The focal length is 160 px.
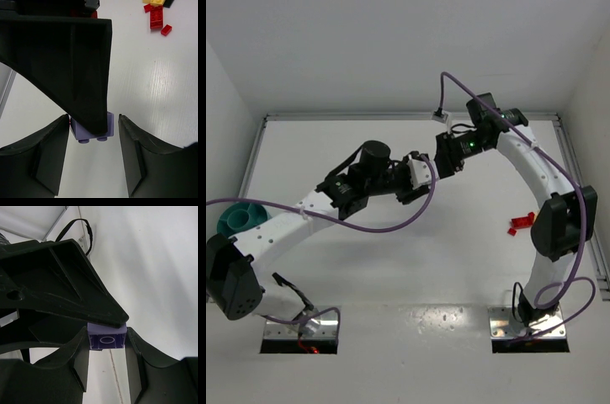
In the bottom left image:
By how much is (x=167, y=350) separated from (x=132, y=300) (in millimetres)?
152

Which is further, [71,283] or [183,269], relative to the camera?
[183,269]

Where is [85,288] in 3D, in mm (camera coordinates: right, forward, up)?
(-11, 134, 13)

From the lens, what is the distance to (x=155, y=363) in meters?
0.066

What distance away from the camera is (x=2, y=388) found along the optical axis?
0.107ft

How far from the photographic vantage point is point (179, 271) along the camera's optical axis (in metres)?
0.346

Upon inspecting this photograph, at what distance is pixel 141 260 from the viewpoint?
0.423m

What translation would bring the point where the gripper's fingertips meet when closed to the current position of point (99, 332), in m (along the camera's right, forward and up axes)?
(-0.007, -0.018, 0.001)

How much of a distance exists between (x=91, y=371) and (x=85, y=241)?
1.519 feet

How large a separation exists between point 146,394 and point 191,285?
32.0cm

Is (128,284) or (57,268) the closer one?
(57,268)

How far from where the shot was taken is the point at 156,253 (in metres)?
0.391

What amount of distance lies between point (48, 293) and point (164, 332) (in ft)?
1.025

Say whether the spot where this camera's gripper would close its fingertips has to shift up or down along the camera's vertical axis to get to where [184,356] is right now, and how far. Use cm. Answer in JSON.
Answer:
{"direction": "down", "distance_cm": 8.4}

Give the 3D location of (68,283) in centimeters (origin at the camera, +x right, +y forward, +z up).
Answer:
(-2.3, 12.8, 1.6)

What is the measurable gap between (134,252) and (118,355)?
0.952 feet

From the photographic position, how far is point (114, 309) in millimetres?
131

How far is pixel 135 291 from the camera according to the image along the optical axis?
429mm

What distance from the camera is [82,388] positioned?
9.9 centimetres

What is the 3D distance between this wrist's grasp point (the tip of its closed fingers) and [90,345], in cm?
2.1

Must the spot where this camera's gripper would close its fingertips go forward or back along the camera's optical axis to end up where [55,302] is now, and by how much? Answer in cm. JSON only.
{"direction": "back", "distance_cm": 3.4}

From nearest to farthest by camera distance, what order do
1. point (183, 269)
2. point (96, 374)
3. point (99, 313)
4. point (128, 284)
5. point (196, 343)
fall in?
point (99, 313) → point (196, 343) → point (183, 269) → point (128, 284) → point (96, 374)

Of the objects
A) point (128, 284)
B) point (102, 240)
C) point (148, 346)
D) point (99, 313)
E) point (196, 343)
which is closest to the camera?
point (148, 346)

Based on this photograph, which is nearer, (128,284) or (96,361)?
(128,284)

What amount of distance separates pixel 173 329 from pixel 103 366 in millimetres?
248

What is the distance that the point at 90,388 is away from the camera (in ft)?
1.709

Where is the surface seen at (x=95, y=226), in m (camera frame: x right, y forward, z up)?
(-0.011, 0.577, 0.278)
